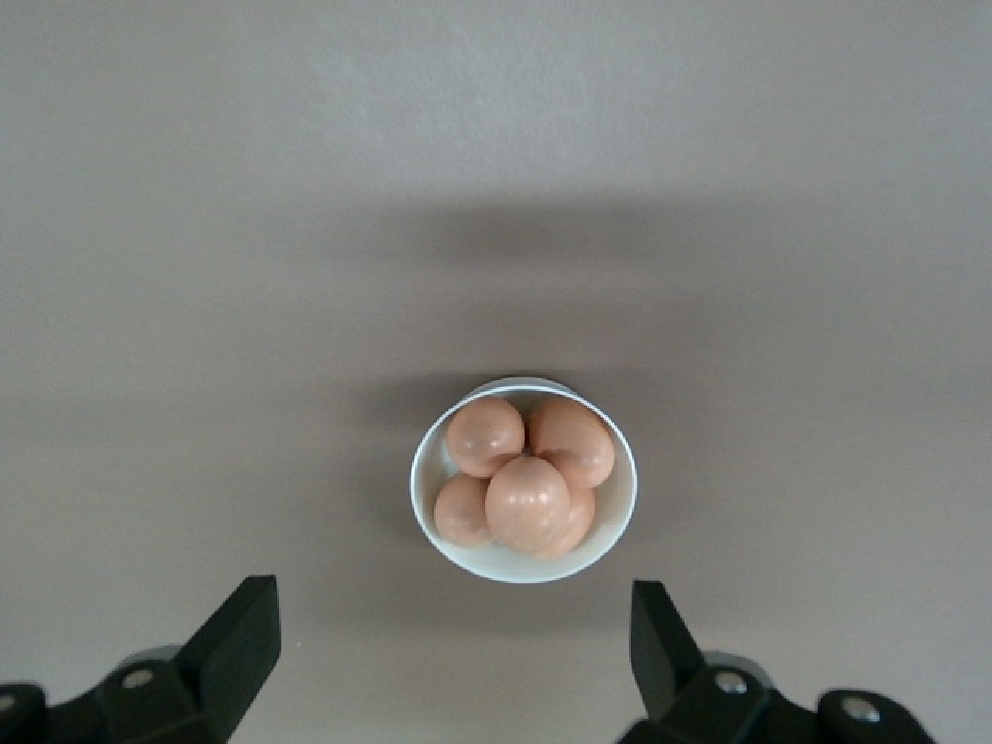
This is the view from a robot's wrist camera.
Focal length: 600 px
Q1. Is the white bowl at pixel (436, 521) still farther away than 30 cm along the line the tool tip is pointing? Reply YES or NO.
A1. NO

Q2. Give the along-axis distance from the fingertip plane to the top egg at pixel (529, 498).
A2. 12.4 cm

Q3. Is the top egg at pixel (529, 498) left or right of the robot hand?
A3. Right

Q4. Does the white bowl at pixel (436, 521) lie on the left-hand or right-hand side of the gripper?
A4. Left

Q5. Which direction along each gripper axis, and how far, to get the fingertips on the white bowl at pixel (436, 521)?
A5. 2.2 cm left, 3.8 cm down, 15.7 cm forward

